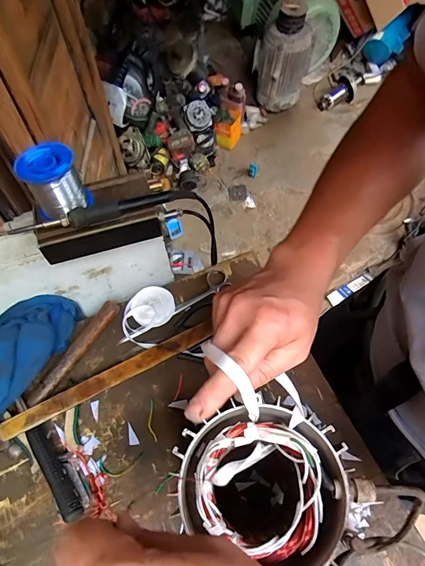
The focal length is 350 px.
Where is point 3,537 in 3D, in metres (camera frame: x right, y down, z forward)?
(-0.245, 0.298, 0.367)

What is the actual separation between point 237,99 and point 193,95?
0.169 m

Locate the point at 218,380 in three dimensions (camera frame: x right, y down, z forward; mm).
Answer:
(3, 64, 218)

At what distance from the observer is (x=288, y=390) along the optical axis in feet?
0.963

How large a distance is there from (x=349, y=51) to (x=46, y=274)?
1.703 metres

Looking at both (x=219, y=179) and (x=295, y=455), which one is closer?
(x=295, y=455)

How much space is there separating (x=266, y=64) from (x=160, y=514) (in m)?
1.561

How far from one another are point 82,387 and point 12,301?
6.35 inches

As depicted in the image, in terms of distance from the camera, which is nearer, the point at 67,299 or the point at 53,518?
the point at 53,518

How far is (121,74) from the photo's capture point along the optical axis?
4.211 ft

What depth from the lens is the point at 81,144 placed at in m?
0.964

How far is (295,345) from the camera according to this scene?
0.858 feet

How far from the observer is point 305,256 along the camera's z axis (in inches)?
11.76

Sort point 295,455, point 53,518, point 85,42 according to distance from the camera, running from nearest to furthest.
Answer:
point 295,455 < point 53,518 < point 85,42

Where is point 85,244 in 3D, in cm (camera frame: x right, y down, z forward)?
(-15.6, -4.4, 43.4)

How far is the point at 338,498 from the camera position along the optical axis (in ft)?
0.842

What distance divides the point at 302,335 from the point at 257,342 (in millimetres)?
46

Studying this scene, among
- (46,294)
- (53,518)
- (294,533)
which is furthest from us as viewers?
(46,294)

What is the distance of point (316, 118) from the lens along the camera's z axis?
1614mm

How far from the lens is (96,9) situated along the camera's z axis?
136.8 centimetres

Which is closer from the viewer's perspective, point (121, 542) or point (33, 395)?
point (121, 542)

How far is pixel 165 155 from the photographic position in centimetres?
151.7

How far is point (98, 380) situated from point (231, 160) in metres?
1.318
